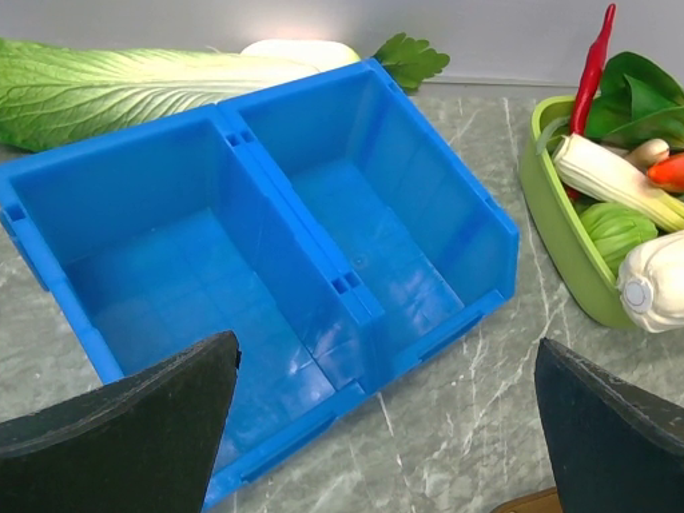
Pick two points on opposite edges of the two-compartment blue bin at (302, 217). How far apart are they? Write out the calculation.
Actual span ~ 24.3 cm
Edges: (177, 114), (372, 394)
Apparent span = sqrt((372 - 177)**2 + (394 - 114)**2) = 341 px
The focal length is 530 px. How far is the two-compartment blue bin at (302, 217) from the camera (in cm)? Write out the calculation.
Depth = focal length * actual span / apparent span = 530 * 24.3 / 341 = 37.8 cm
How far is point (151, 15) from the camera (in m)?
0.483
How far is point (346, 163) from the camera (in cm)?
53.5
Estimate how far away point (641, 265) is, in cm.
42.2
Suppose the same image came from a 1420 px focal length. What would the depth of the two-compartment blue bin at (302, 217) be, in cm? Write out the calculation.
Depth = focal length * actual span / apparent span = 1420 * 24.3 / 341 = 101.2 cm
